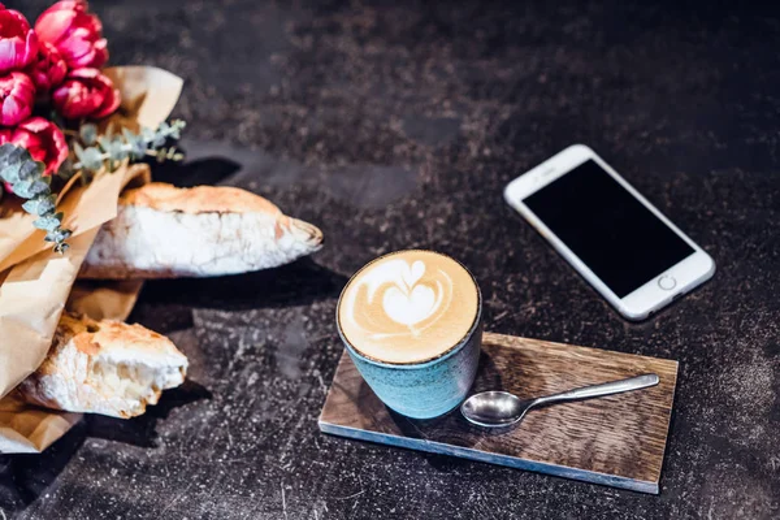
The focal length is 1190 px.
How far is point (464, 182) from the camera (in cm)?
85.4
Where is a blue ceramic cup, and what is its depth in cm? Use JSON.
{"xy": [424, 375], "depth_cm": 65.8}
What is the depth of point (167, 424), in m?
0.758
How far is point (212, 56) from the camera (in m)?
1.003
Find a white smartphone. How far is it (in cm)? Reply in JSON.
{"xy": [609, 233], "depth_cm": 77.9}
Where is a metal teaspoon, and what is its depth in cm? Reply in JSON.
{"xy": [518, 408], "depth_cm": 70.2}
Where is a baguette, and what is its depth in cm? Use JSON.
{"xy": [196, 234], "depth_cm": 78.0}
